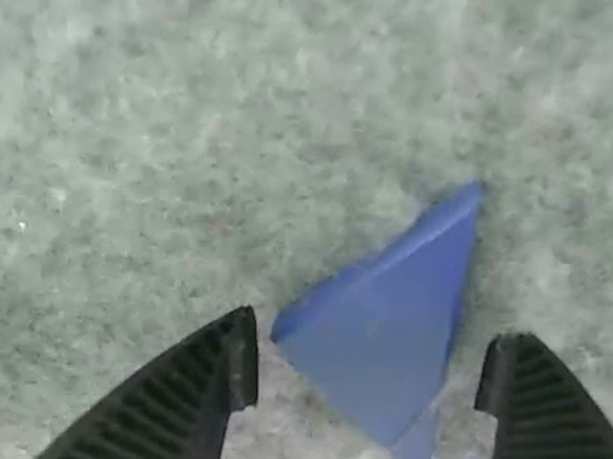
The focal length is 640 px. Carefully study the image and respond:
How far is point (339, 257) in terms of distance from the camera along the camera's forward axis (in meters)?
0.122

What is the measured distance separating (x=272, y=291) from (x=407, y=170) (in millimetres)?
36

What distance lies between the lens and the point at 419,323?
11.8cm

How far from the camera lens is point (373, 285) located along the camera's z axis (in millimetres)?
115

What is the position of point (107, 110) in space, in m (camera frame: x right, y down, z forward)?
(-0.035, -0.021, 0.111)

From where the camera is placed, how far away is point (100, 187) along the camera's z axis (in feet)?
0.388

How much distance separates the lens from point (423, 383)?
0.125 m

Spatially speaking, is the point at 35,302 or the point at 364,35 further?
the point at 35,302

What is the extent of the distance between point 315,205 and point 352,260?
13 millimetres

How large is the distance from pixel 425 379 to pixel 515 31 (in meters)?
0.065

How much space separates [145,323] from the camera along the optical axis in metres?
0.131

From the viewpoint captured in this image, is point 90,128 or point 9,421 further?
point 9,421

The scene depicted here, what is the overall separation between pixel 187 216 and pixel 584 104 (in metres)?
0.071

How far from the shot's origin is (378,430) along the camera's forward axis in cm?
13.2

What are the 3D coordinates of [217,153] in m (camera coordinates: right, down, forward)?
(-0.016, -0.014, 0.114)

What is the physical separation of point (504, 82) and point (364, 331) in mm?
49

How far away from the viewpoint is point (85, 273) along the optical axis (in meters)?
0.127

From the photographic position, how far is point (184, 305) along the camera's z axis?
5.06 inches

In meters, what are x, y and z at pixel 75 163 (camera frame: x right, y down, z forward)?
(-0.043, -0.012, 0.116)

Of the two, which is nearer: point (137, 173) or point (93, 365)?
point (137, 173)
